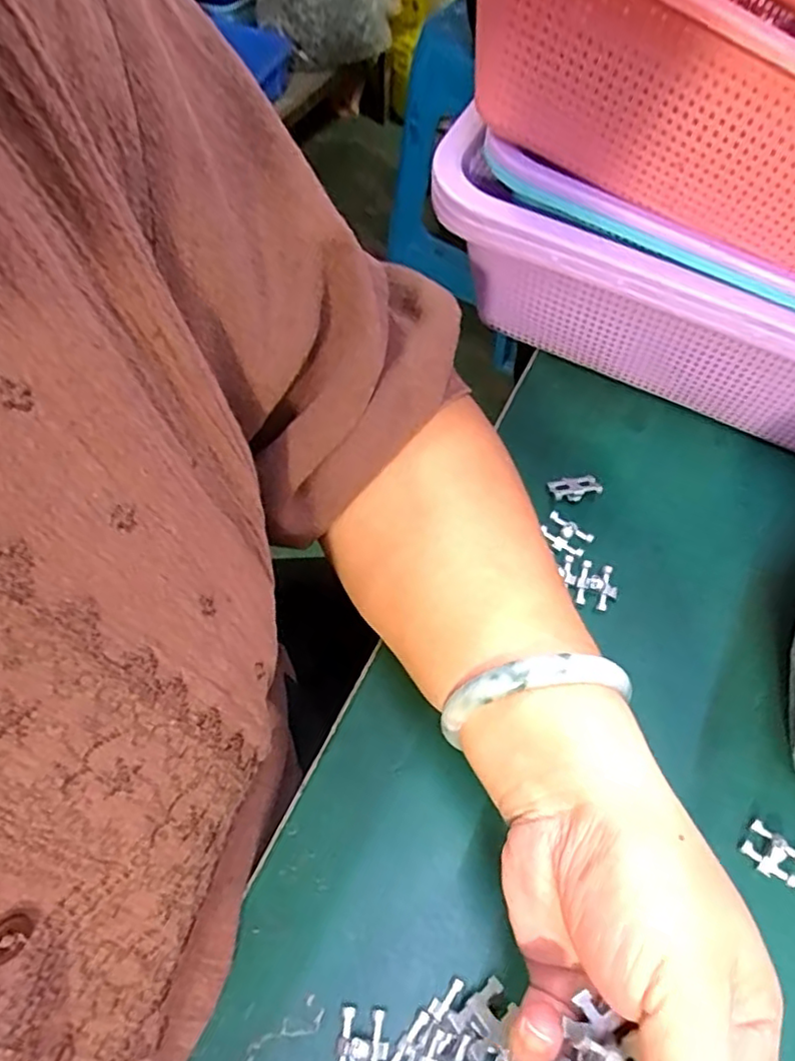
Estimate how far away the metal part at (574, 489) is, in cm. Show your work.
Opposite edges: (547, 492), (603, 487)
True size ≈ 2.8 cm
Size in the image = √((603 − 547)² + (492 − 487)²) = 56 px
Focal length ≈ 630 px
Distance = focal length × true size ÷ size in the image = 630 × 2.8 ÷ 56 = 31.5 cm
